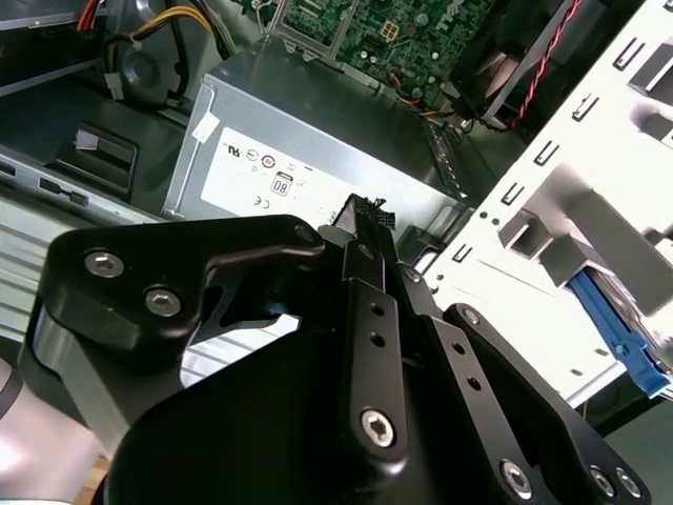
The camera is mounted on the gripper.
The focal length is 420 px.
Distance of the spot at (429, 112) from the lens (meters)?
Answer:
0.317
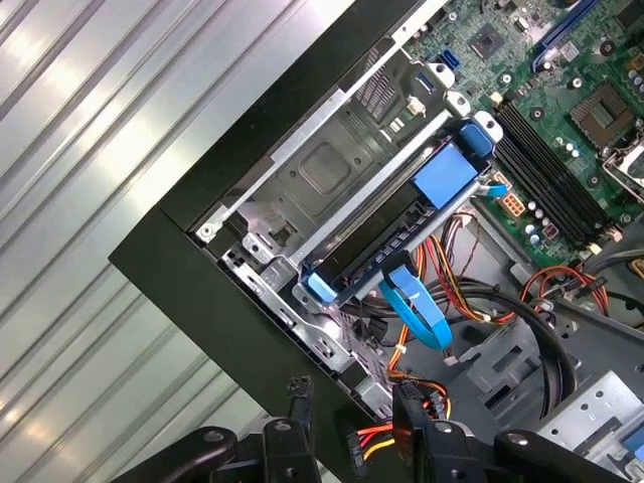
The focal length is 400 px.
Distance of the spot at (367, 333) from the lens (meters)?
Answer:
0.307
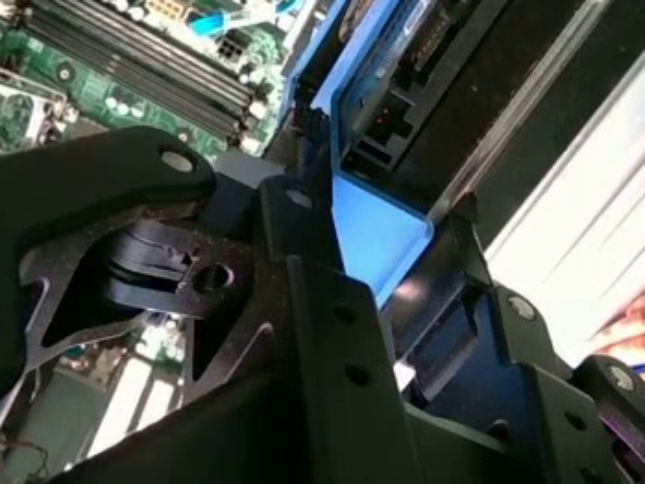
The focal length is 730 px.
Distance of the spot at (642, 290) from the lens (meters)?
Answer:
0.484
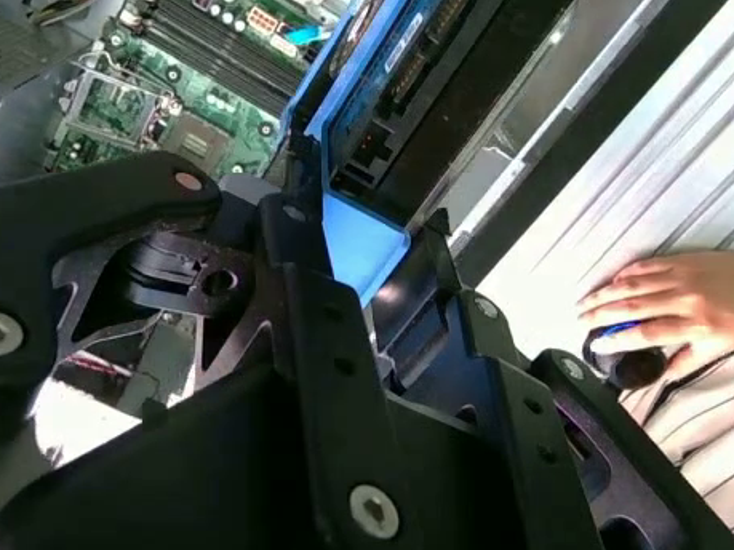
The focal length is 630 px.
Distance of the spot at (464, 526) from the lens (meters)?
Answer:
0.078
